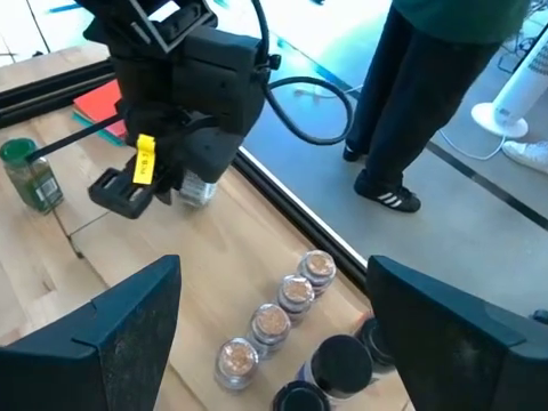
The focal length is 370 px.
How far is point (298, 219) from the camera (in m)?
0.549
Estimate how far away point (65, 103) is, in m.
0.677
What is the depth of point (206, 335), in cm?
40.0
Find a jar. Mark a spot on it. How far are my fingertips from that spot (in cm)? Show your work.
Where the fingertips would meet: pixel (277, 270), depth ≈ 10.9 cm
Jar: pixel (32, 177), depth ≈ 47.4 cm
Ahead = object depth - fingertip depth = 47.4 - 10.9 = 36.5 cm
Right of the fingertips ≈ -28.1 cm
Down from the fingertips ≈ -5.7 cm
Total distance = √(ahead² + right² + down²) = √(36.5² + (-28.1)² + (-5.7)²) = 46.4 cm
